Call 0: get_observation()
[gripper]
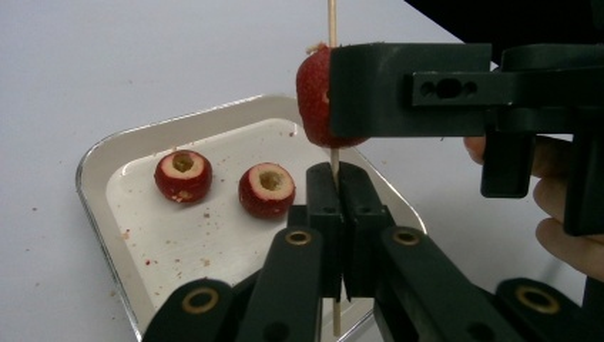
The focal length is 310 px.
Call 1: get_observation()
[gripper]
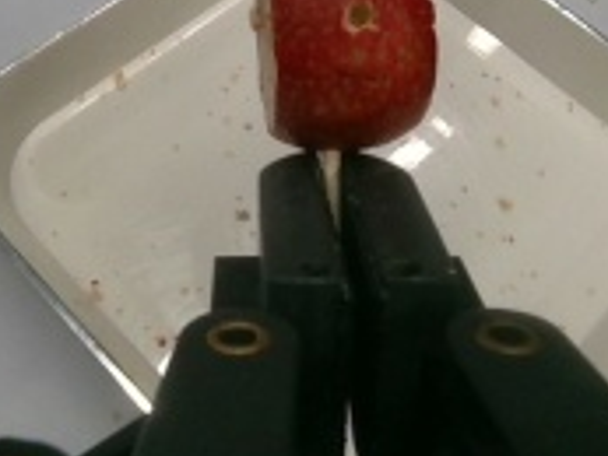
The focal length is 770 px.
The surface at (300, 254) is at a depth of 0.083 meters.
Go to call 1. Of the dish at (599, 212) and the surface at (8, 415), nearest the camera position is the surface at (8, 415).
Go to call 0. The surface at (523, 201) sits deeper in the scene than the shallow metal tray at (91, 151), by 0.087 meters.
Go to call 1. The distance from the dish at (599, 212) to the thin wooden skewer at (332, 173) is 0.124 meters.
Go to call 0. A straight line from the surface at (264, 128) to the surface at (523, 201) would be 0.212 meters long.
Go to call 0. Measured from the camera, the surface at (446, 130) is 0.079 meters away.
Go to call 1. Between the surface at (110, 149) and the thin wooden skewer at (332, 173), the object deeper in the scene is the surface at (110, 149).
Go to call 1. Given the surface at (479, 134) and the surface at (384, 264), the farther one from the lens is the surface at (479, 134).
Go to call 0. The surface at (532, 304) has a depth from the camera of 0.054 meters.
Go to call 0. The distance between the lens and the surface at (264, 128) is 0.221 meters.
